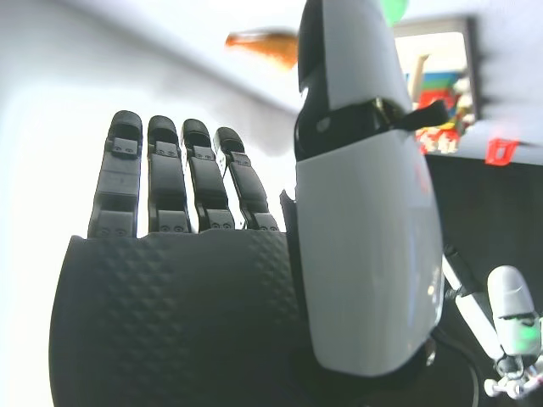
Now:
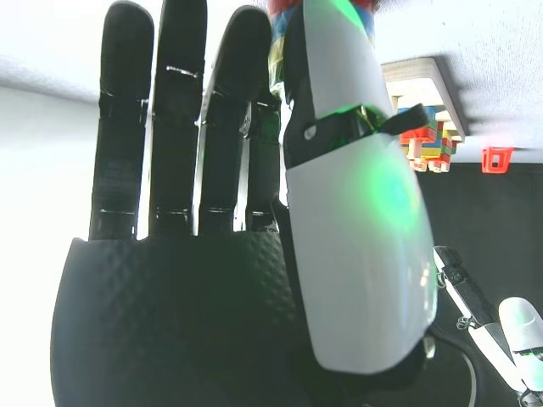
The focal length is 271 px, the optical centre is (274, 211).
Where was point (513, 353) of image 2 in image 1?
[496, 318]
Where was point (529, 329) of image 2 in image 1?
[514, 296]
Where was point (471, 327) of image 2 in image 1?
[458, 296]
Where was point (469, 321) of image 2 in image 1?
[457, 292]
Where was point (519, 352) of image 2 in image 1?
[503, 317]
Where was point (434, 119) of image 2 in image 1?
[453, 89]
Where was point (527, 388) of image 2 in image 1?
[504, 353]
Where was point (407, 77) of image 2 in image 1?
[440, 34]
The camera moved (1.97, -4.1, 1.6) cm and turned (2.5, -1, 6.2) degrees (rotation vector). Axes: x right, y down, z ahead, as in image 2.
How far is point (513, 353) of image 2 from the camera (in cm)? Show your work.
Match in image 1: (496, 318)
Lens distortion: too large to triangulate
Depth by eye: about 25.9 cm
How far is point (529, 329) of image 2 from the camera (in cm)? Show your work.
Match in image 1: (514, 296)
Lens distortion: too large to triangulate
Depth by eye: about 24.2 cm
